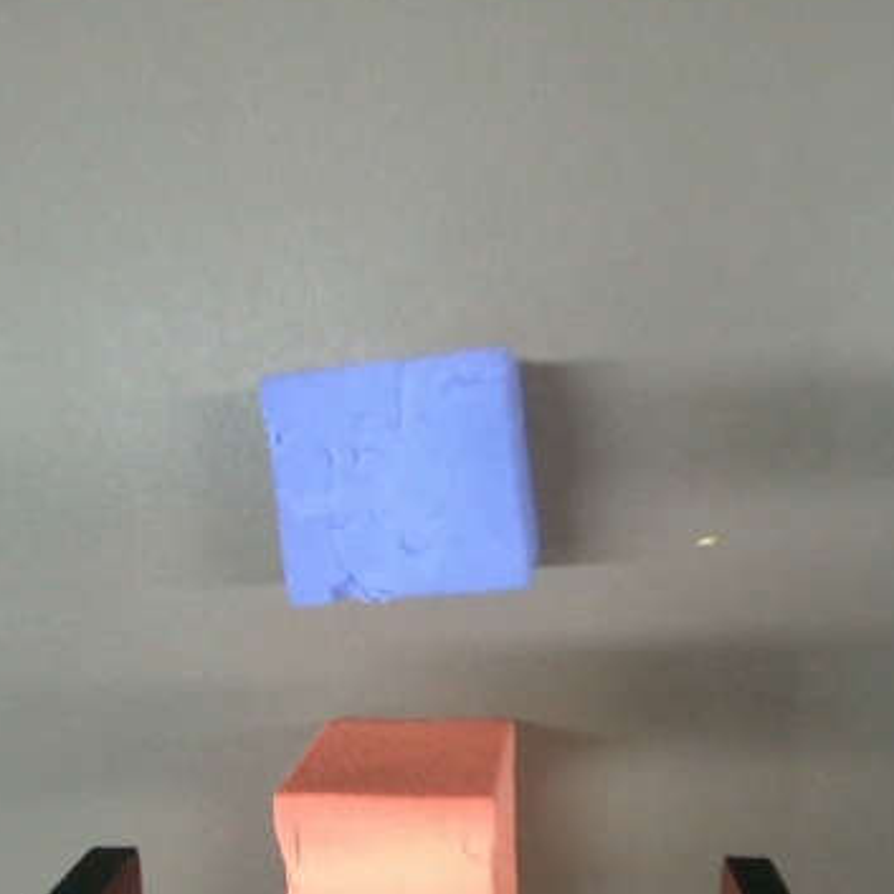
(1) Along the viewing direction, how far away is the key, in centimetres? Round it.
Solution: not in the image
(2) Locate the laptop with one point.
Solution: no laptop in this image
